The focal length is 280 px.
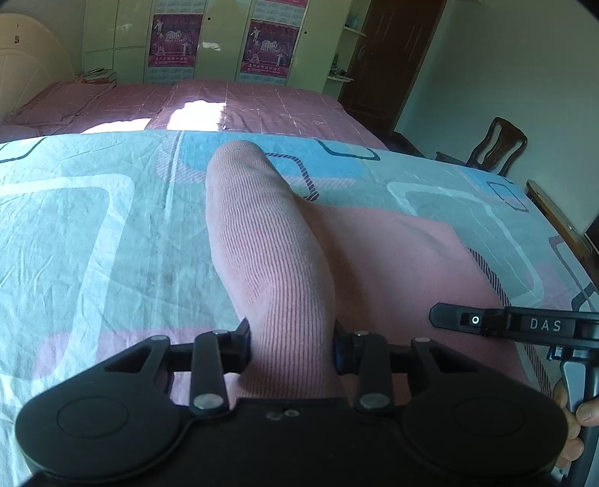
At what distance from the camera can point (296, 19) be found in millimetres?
1682

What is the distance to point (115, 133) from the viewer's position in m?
0.327

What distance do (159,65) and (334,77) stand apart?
5.001 feet

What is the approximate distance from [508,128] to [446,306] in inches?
97.58

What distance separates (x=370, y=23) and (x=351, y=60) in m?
0.483

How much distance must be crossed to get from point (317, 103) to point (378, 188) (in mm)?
1273

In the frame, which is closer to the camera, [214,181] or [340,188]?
[214,181]

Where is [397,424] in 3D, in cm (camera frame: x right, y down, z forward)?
(2.2, 4.0, 5.1)

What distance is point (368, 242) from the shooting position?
0.730 feet

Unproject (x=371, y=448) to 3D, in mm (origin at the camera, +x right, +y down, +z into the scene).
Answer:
(15, 41, 44)

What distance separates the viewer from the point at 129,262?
19.3 centimetres

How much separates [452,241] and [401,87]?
3.290 meters

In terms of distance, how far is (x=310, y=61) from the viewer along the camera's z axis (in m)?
1.986

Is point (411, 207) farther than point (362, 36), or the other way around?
point (362, 36)

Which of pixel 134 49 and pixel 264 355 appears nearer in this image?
pixel 264 355

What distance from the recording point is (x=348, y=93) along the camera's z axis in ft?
8.836

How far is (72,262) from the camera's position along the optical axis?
176 millimetres

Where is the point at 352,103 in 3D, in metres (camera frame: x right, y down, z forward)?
(0.582, -1.536, 2.793)

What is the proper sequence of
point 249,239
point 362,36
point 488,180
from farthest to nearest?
point 362,36, point 488,180, point 249,239

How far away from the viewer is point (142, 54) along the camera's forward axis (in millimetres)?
1542

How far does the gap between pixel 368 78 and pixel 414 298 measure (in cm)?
311.0

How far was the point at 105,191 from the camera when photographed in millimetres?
238

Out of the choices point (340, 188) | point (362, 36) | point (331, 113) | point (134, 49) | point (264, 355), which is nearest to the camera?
point (264, 355)
